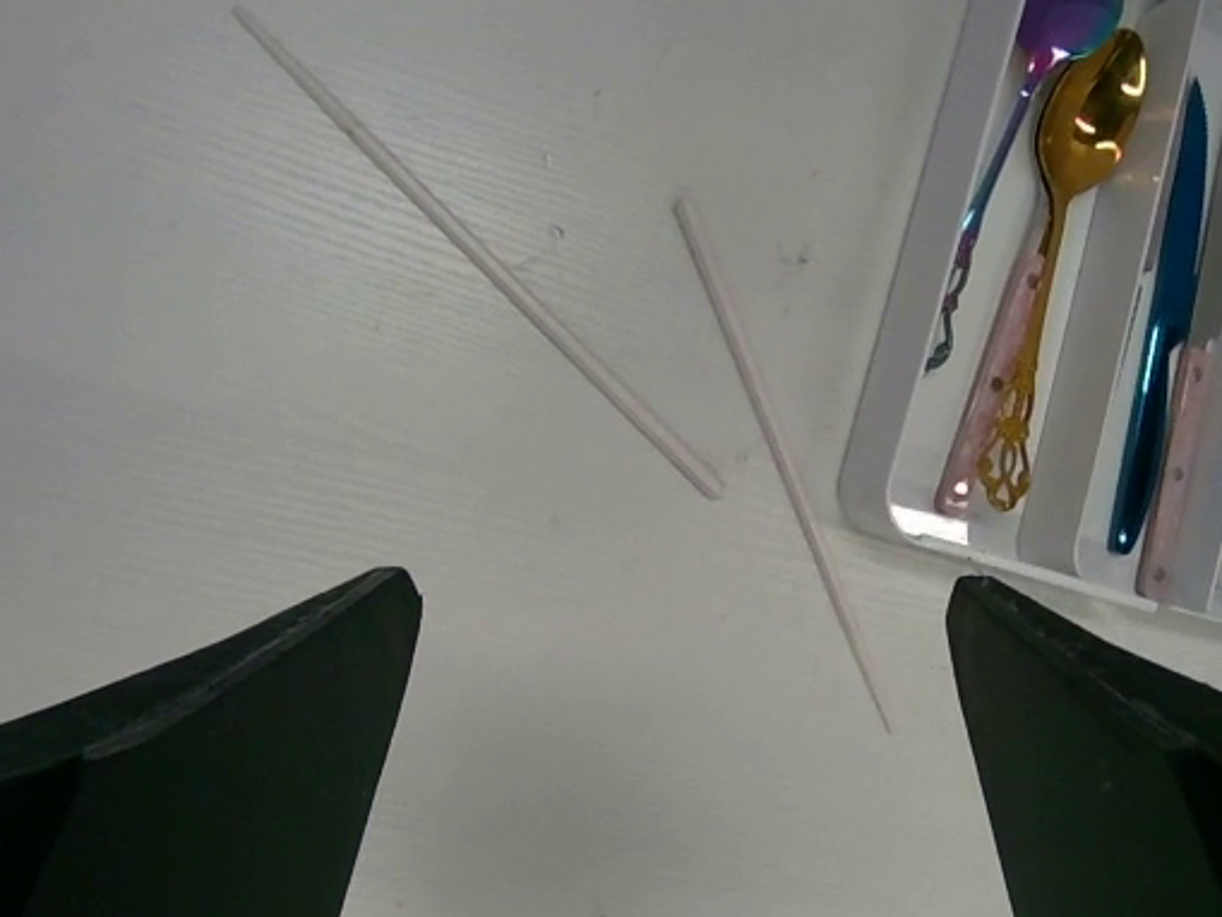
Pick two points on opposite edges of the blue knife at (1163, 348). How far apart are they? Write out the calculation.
Real size ~ 20.1 cm
Edges: (1128, 553), (1205, 113)
Size in the image = sqrt((1205 - 1128)**2 + (553 - 113)**2) = 447 px
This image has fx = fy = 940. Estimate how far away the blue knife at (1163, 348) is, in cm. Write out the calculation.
Distance from the camera = focal length * real size / size in the image = 940 * 20.1 / 447 = 42.3 cm
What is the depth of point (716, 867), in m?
0.370
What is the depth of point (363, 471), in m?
0.322
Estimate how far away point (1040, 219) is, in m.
0.392
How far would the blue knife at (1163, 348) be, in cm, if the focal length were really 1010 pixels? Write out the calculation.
Distance from the camera = focal length * real size / size in the image = 1010 * 20.1 / 447 = 45.4 cm
